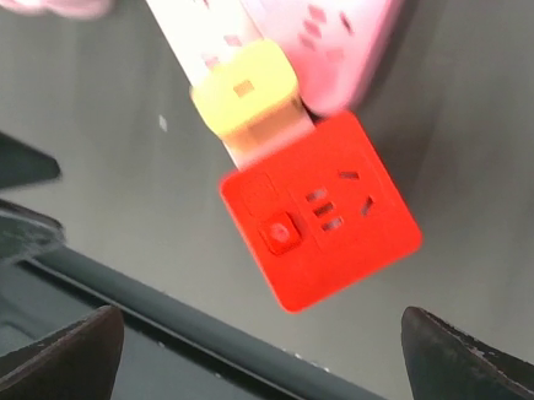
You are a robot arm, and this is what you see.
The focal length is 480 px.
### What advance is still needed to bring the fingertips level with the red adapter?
The fingertips would draw level with the red adapter after a forward move of 2 in.

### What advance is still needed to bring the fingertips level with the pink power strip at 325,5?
The fingertips would draw level with the pink power strip at 325,5 after a forward move of 6 in.

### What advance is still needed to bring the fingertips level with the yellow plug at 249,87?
The fingertips would draw level with the yellow plug at 249,87 after a forward move of 4 in.

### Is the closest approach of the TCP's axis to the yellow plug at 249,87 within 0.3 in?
no

